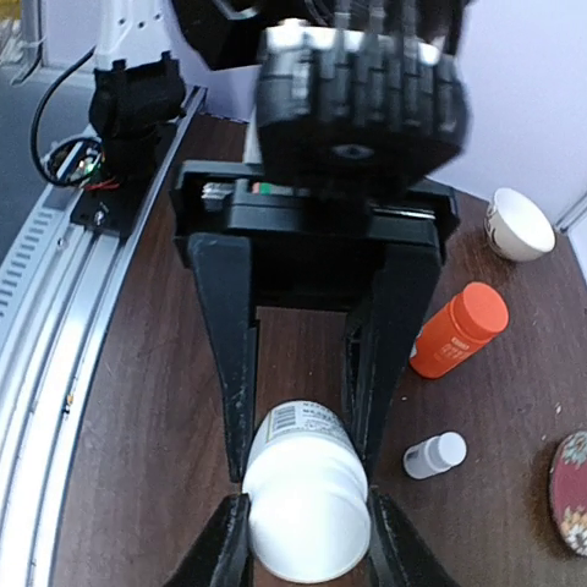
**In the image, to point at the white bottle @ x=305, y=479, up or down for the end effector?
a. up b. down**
a. up

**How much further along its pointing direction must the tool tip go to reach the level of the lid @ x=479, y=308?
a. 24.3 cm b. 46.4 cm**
a. 24.3 cm

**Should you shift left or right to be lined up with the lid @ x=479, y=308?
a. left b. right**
b. right

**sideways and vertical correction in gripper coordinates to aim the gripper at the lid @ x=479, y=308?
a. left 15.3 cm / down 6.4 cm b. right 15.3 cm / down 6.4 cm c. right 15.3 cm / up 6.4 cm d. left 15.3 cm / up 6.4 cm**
b. right 15.3 cm / down 6.4 cm

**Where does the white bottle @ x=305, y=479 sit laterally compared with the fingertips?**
Left 0.1 cm.

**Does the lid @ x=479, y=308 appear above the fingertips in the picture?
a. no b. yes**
b. yes

